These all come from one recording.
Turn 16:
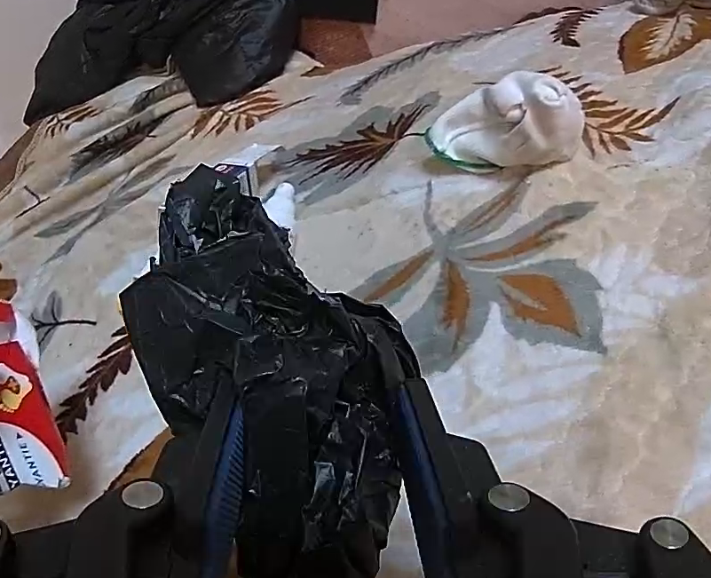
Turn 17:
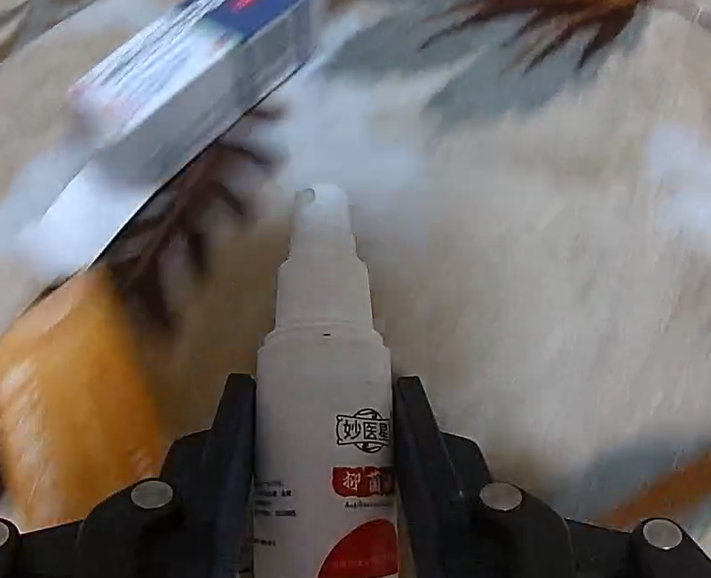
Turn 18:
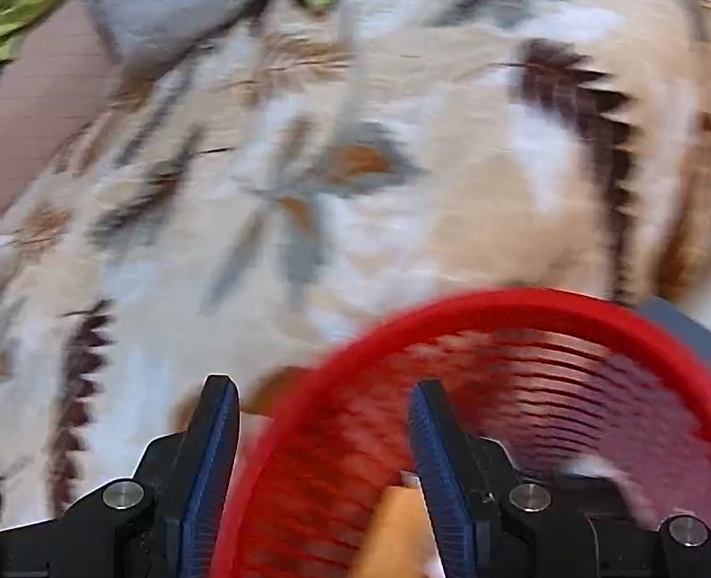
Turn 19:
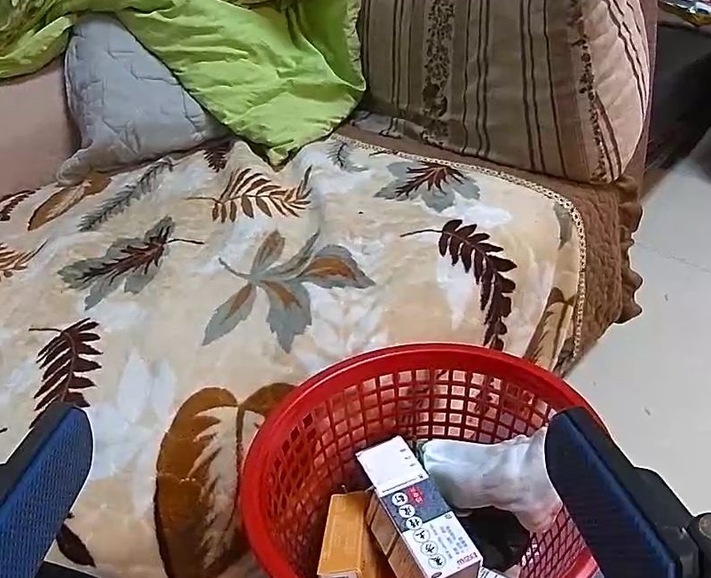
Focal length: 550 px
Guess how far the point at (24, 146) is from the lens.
78.1 cm

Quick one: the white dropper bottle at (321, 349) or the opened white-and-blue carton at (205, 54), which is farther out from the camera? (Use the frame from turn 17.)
The opened white-and-blue carton

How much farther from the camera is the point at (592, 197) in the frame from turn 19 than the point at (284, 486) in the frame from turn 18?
35.2 cm

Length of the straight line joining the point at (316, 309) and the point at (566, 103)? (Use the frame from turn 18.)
18.9 cm

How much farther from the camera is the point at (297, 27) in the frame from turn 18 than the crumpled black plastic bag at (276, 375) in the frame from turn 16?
39.9 cm

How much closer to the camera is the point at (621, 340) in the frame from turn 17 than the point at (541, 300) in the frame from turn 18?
9.3 cm

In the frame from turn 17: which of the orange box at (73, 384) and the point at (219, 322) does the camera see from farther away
The point at (219, 322)

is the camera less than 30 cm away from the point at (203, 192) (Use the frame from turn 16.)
Yes

